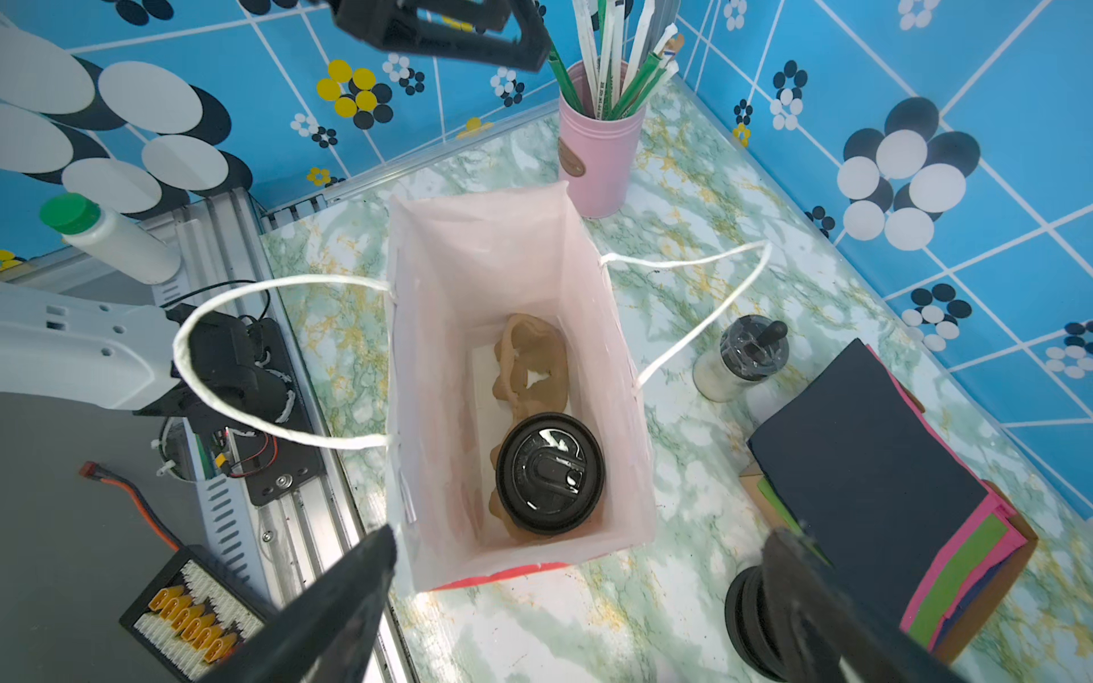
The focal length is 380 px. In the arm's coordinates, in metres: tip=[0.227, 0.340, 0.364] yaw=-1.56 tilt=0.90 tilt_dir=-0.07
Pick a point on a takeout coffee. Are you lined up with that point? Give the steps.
Takeout coffee: at (550, 473)
Going straight down, the gripper lands at: (545, 525)
Gap right in the picture ≈ 0.002 m
Gap up in the picture ≈ 0.035 m
Picture right, in the arm's axes = (cos(yaw), sin(yaw)) = (cos(-1.56), sin(-1.56)) = (0.011, -1.000)
Picture up, in the arm's axes = (-sin(yaw), cos(yaw)) = (1.000, 0.011)
Move = gap right * picture right + gap up * picture up = 0.002 * (0.011, -1.000) + 0.035 * (1.000, 0.011) = (0.035, -0.002) m
Target = tip + move = (0.227, 0.340) + (0.035, -0.002) = (0.262, 0.338) m
Distance to move = sqrt(0.035^2 + (-0.002)^2) = 0.035 m
Lined up (within 0.02 m)? 0.035 >= 0.02, so no
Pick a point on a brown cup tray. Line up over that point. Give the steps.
Brown cup tray: at (533, 360)
Going straight down, the gripper lands at: (545, 525)
Gap right in the picture ≈ -0.015 m
Gap up in the picture ≈ 0.169 m
Picture right, in the arm's axes = (cos(yaw), sin(yaw)) = (cos(-1.56), sin(-1.56)) = (0.011, -1.000)
Picture up, in the arm's axes = (-sin(yaw), cos(yaw)) = (1.000, 0.011)
Move = gap right * picture right + gap up * picture up = -0.015 * (0.011, -1.000) + 0.169 * (1.000, 0.011) = (0.169, 0.017) m
Target = tip + move = (0.227, 0.340) + (0.169, 0.017) = (0.396, 0.357) m
Distance to move = sqrt(0.169^2 + 0.017^2) = 0.170 m
Lined up to begin with (within 0.02 m)? 0.170 >= 0.02, so no
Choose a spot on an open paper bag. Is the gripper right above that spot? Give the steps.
Open paper bag: at (473, 266)
Going straight down, the gripper lands at: (545, 525)
Gap right in the picture ≈ -0.065 m
Gap up in the picture ≈ 0.182 m
Picture right, in the arm's axes = (cos(yaw), sin(yaw)) = (cos(-1.56), sin(-1.56)) = (0.011, -1.000)
Picture up, in the arm's axes = (-sin(yaw), cos(yaw)) = (1.000, 0.011)
Move = gap right * picture right + gap up * picture up = -0.065 * (0.011, -1.000) + 0.182 * (1.000, 0.011) = (0.181, 0.067) m
Target = tip + move = (0.227, 0.340) + (0.181, 0.067) = (0.408, 0.407) m
Distance to move = sqrt(0.181^2 + 0.067^2) = 0.193 m
Lined up (within 0.02 m)? 0.193 >= 0.02, so no
